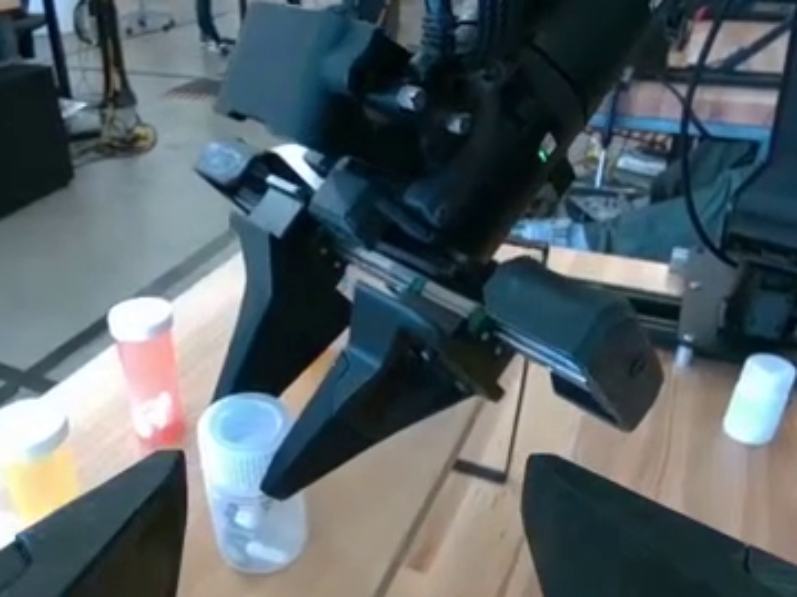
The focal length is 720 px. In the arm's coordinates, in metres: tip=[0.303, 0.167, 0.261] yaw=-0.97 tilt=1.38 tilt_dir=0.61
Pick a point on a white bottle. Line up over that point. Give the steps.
White bottle: pixel (258, 524)
Where the gripper would land: below the image
Offset right in the image ≈ -0.031 m
Offset up in the image ≈ 0.099 m
Image right, in the arm's axes = (cos(yaw), sin(yaw)) = (cos(-0.97), sin(-0.97)) = (0.565, -0.825)
Image up, in the arm's axes = (-sin(yaw), cos(yaw)) = (0.825, 0.565)
Move = offset right · image right + offset up · image up = -0.031 · (0.565, -0.825) + 0.099 · (0.825, 0.565) = (0.064, 0.082) m
New position = tip + move = (0.303, 0.167) + (0.064, 0.082) = (0.367, 0.249) m
Distance to move = √(0.064² + 0.082²) = 0.104 m
Lined up before moving (within 0.02 m)? 0.104 ≥ 0.02, so no
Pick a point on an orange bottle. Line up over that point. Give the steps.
Orange bottle: pixel (138, 316)
Where the gripper would land: below the image
Offset right in the image ≈ -0.084 m
Offset up in the image ≈ 0.186 m
Image right, in the arm's axes = (cos(yaw), sin(yaw)) = (cos(-0.97), sin(-0.97)) = (0.565, -0.825)
Image up, in the arm's axes = (-sin(yaw), cos(yaw)) = (0.825, 0.565)
Move = offset right · image right + offset up · image up = -0.084 · (0.565, -0.825) + 0.186 · (0.825, 0.565) = (0.106, 0.174) m
New position = tip + move = (0.303, 0.167) + (0.106, 0.174) = (0.409, 0.341) m
Distance to move = √(0.106² + 0.174²) = 0.204 m
Lined up before moving (within 0.02 m)? 0.204 ≥ 0.02, so no
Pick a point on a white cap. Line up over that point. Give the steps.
White cap: pixel (243, 427)
Where the gripper would land: below the image
Offset right in the image ≈ -0.034 m
Offset up in the image ≈ 0.111 m
Image right, in the arm's axes = (cos(yaw), sin(yaw)) = (cos(-0.97), sin(-0.97)) = (0.565, -0.825)
Image up, in the arm's axes = (-sin(yaw), cos(yaw)) = (0.825, 0.565)
Move = offset right · image right + offset up · image up = -0.034 · (0.565, -0.825) + 0.111 · (0.825, 0.565) = (0.072, 0.091) m
New position = tip + move = (0.303, 0.167) + (0.072, 0.091) = (0.375, 0.258) m
Distance to move = √(0.072² + 0.091²) = 0.116 m
Lined up before moving (within 0.02 m)? 0.116 ≥ 0.02, so no
